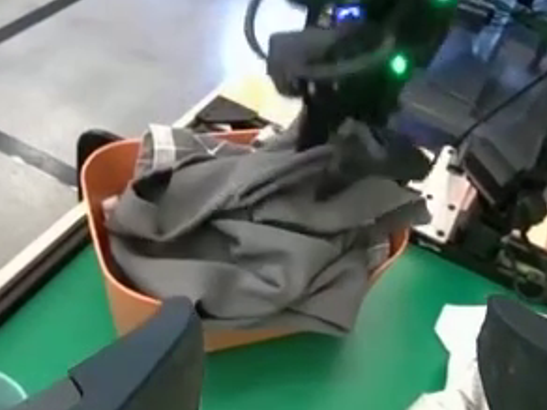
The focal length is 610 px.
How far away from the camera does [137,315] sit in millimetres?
467

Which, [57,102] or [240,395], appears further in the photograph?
[57,102]

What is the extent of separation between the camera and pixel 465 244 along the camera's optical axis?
2.345 ft

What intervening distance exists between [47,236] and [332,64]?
0.35m

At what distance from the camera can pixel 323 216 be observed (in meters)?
0.52

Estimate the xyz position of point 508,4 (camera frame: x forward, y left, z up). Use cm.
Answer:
(267.7, -103.9, 88.4)

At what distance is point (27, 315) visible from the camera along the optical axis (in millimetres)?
553

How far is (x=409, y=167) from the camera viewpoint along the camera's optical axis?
0.45 meters

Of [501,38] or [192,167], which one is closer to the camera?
[192,167]

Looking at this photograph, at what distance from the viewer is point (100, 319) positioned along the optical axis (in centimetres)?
56.4

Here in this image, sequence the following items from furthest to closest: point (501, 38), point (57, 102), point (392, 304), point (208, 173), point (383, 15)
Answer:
point (501, 38) → point (57, 102) → point (392, 304) → point (208, 173) → point (383, 15)

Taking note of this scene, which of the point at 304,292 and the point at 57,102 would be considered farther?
the point at 57,102

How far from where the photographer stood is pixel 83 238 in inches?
24.39

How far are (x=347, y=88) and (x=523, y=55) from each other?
260.4 cm

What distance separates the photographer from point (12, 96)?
2.06 m

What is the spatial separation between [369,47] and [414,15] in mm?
37

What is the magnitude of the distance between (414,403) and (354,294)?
127mm

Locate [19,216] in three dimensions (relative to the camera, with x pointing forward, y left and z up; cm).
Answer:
(170.9, 71.2, -3.3)

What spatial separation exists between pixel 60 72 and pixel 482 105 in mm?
1602

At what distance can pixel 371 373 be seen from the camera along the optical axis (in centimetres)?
57.8

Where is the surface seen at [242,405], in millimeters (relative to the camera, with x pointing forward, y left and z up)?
(532, 27, -178)

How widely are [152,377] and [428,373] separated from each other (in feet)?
1.84

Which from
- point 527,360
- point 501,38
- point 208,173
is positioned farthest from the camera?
point 501,38
